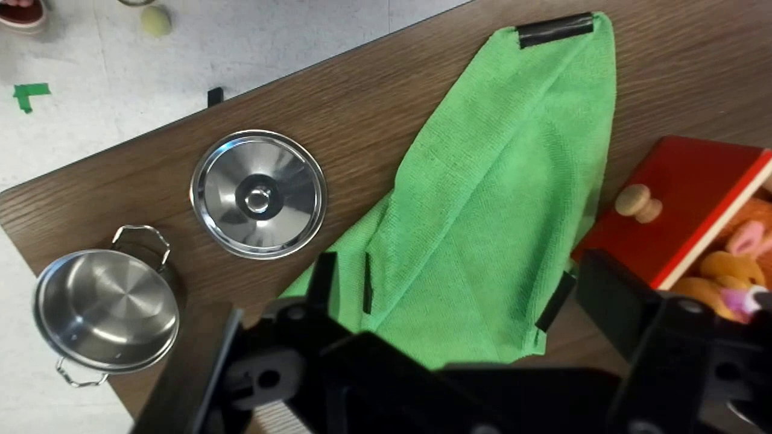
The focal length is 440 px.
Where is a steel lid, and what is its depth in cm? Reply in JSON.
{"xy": [257, 196], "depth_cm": 33.1}
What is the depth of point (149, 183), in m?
0.327
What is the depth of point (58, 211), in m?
0.329
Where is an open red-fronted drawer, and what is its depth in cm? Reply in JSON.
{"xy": [682, 204], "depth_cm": 24.7}
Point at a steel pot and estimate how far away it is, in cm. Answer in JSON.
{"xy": [109, 310], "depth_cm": 35.3}
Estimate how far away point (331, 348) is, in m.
0.093
